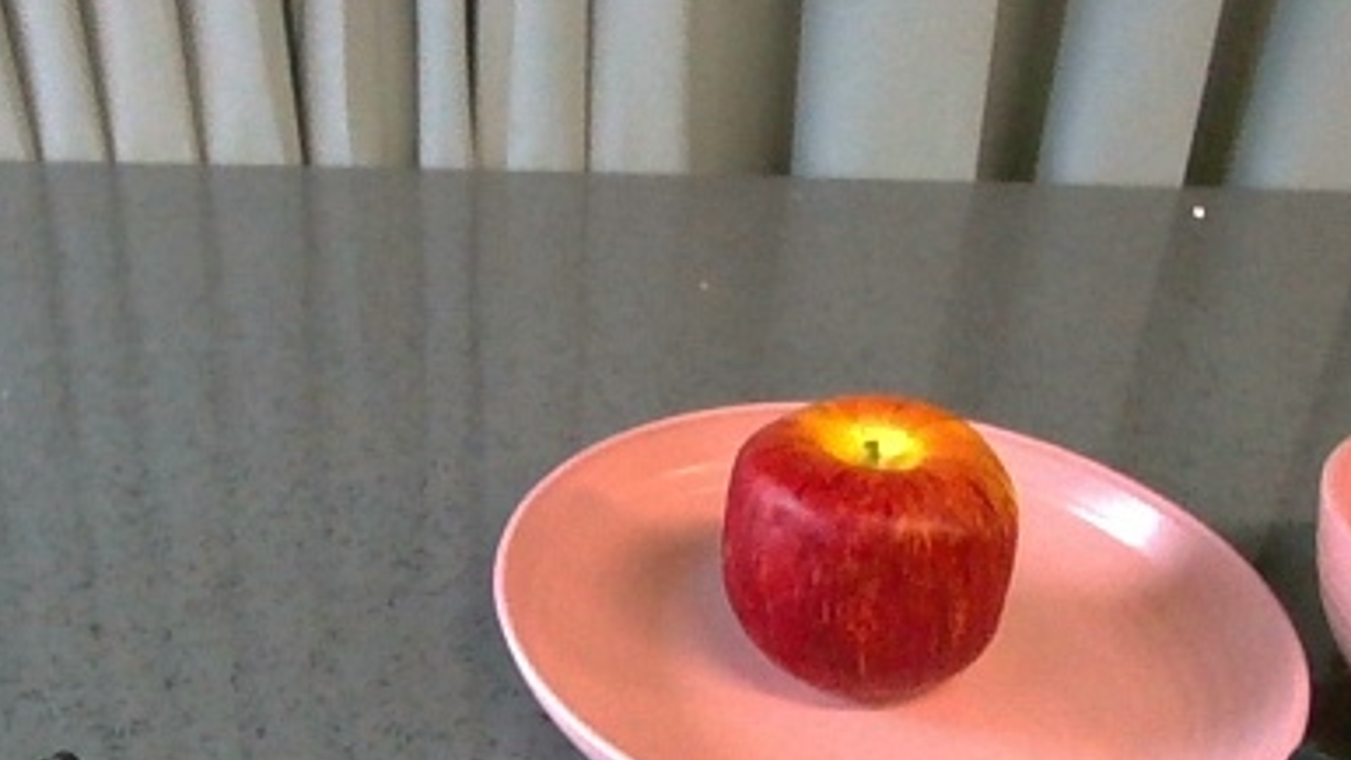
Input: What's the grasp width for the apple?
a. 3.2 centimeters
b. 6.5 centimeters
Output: b. 6.5 centimeters
